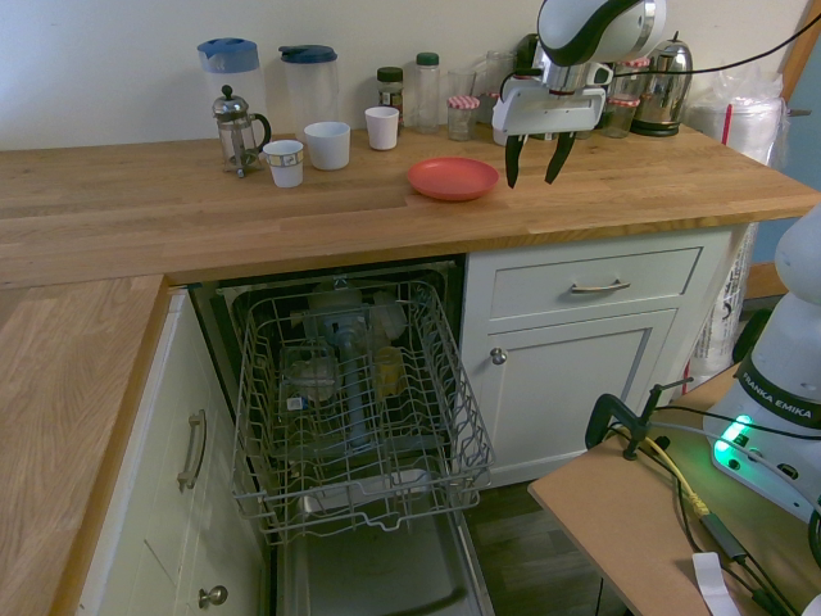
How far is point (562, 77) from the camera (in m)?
0.75
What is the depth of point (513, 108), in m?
0.77
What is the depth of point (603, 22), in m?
0.58
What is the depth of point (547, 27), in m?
0.62
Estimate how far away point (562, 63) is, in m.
0.64
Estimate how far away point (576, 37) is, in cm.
60.3
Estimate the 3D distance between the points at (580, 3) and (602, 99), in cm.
26.1
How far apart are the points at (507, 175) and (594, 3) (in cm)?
32.5
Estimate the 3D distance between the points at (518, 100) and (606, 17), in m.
0.20
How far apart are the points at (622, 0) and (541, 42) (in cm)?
11.0
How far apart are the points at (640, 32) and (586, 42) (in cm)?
9.5
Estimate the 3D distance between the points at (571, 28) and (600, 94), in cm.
23.9
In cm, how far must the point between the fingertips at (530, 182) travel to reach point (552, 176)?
4.2
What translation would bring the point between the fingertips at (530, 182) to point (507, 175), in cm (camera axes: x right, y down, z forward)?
-4.7, -0.8, -2.4
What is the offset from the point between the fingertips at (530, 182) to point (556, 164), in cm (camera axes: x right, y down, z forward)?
4.3, -2.9, -1.3
